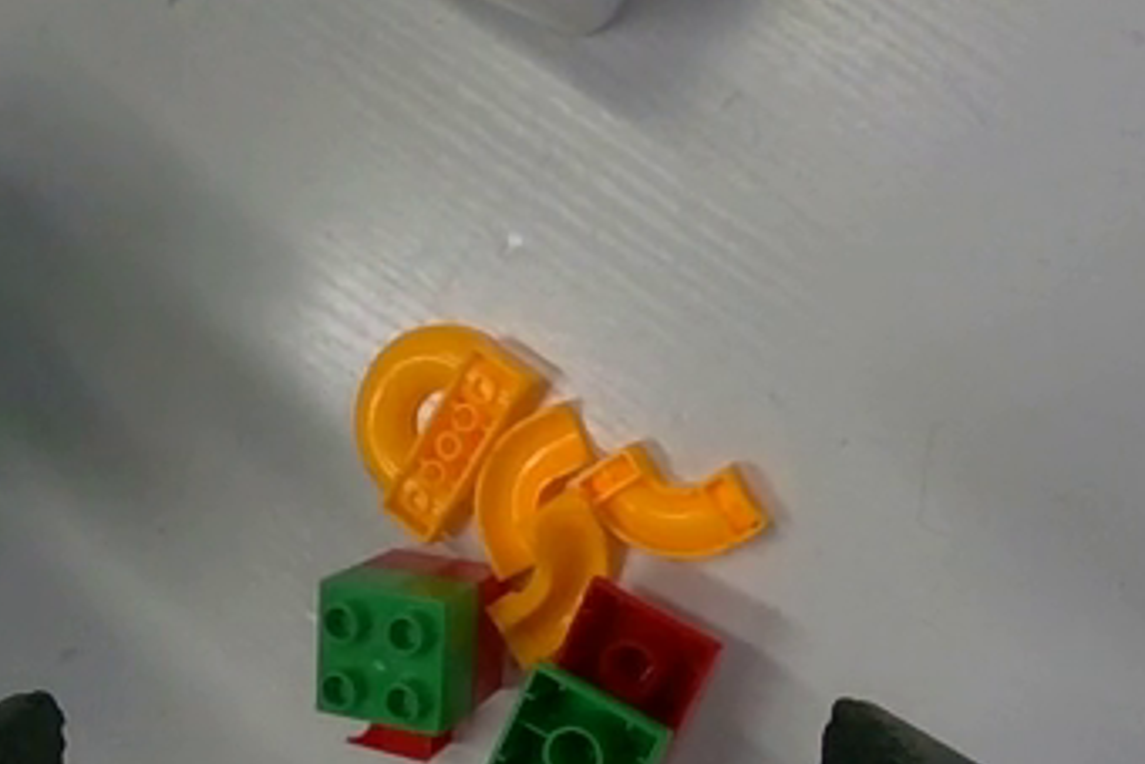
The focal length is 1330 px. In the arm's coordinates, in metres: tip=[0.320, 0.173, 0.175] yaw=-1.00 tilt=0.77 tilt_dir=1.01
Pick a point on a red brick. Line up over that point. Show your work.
Red brick: at (638, 654)
Spot straight below the gripper: (744, 520)
Error right in the picture ≈ -0.020 m
Error up in the picture ≈ -0.030 m
Picture right, in the arm's axes = (cos(yaw), sin(yaw)) = (cos(-1.00), sin(-1.00)) = (0.540, -0.841)
Picture up, in the arm's axes = (-sin(yaw), cos(yaw)) = (0.841, 0.540)
Move = error right × picture right + error up × picture up = -0.020 × (0.540, -0.841) + (-0.030) × (0.841, 0.540) = (-0.036, 0.001) m
Goal = tip + move = (0.320, 0.173) + (-0.036, 0.001) = (0.284, 0.174) m
Distance to move = √((-0.036)² + 0.001²) = 0.036 m
Lined up already (within 0.02 m)? 0.036 ≥ 0.02, so no
